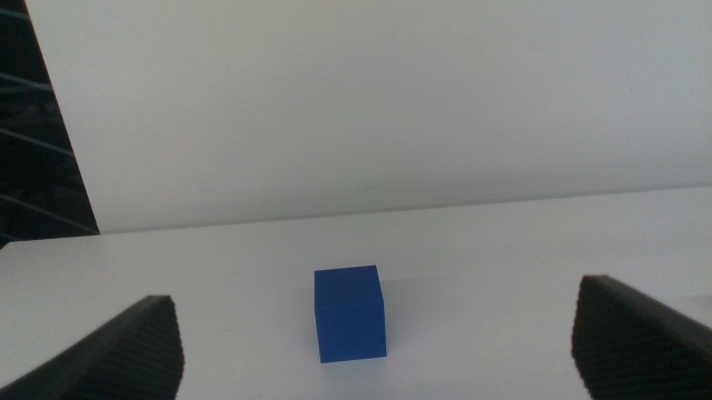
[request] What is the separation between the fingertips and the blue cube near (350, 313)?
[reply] I'd put it at 240 mm.
